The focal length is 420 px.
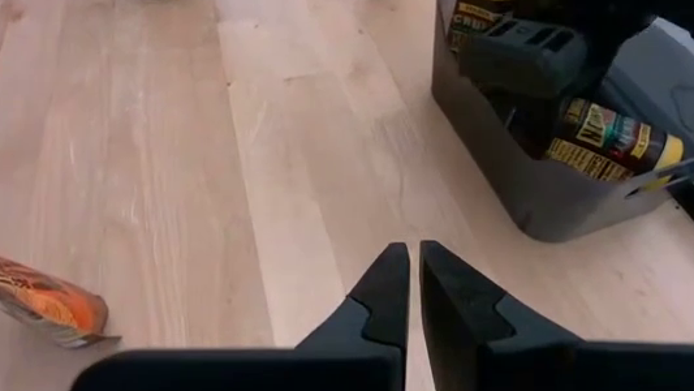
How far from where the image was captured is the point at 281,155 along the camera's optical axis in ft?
1.053

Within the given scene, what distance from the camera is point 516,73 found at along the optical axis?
201mm

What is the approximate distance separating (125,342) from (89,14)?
33.8 cm

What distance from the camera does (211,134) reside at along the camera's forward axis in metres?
0.333

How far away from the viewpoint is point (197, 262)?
0.893 ft

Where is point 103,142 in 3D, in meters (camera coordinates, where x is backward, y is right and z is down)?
(-0.328, -0.184, -0.040)

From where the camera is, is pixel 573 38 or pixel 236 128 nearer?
pixel 573 38

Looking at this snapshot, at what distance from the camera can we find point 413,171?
0.313 m

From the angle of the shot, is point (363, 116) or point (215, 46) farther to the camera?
point (215, 46)

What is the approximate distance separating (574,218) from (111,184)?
1.015ft

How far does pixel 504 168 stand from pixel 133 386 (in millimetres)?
268

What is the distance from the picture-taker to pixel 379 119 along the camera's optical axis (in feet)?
1.124

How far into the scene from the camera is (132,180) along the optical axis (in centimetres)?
30.8

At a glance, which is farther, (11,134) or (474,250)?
(11,134)

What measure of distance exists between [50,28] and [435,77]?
364mm

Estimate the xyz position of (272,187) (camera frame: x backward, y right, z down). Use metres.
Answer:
(-0.305, -0.052, -0.006)

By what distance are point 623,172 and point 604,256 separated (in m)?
0.085

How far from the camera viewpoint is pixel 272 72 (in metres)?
0.374

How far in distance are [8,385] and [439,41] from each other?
1.105 feet

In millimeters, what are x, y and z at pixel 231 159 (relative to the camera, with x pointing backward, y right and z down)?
(-318, -86, -27)

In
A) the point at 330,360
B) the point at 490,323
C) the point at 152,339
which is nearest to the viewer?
the point at 330,360

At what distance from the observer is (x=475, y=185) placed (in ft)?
1.001

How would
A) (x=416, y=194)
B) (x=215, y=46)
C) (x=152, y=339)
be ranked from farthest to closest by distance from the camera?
1. (x=215, y=46)
2. (x=416, y=194)
3. (x=152, y=339)
